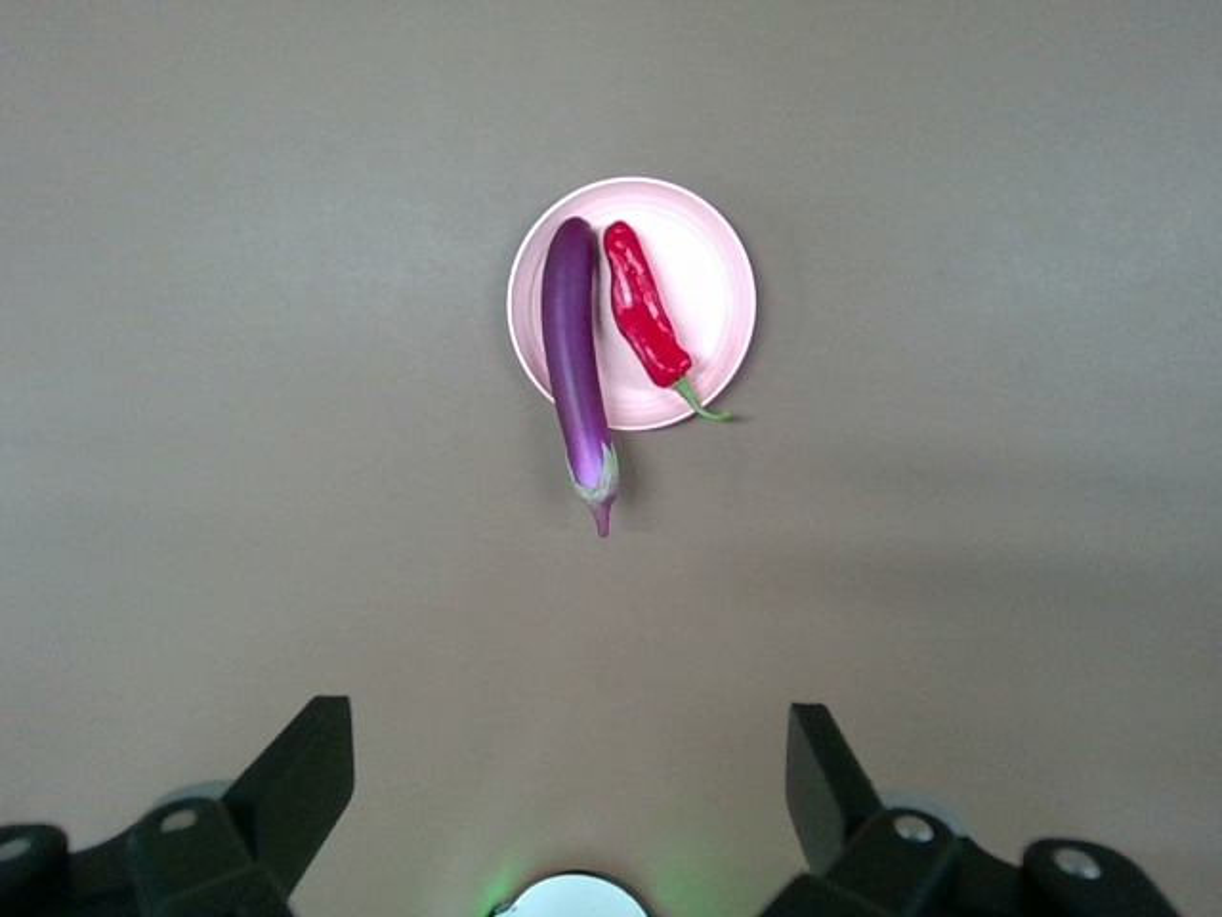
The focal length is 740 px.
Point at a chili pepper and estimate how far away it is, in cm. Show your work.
Position in the image: (638, 306)
Edges: (604, 236), (695, 412)
Apparent size = √((695 − 604)² + (412 − 236)²) = 198 px
Actual size ≈ 15.7 cm
Distance = focal length × actual size ÷ apparent size = 740 × 15.7 ÷ 198 = 58.7 cm
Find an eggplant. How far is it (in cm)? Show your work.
Position in the image: (569, 266)
Edges: (563, 223), (590, 510)
Apparent size = √((590 − 563)² + (510 − 223)²) = 288 px
Actual size ≈ 22.6 cm
Distance = focal length × actual size ÷ apparent size = 740 × 22.6 ÷ 288 = 58.1 cm
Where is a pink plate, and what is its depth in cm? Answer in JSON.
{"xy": [697, 256], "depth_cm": 59.5}
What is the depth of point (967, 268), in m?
0.588
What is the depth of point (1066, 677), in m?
0.636
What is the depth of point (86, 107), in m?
0.620
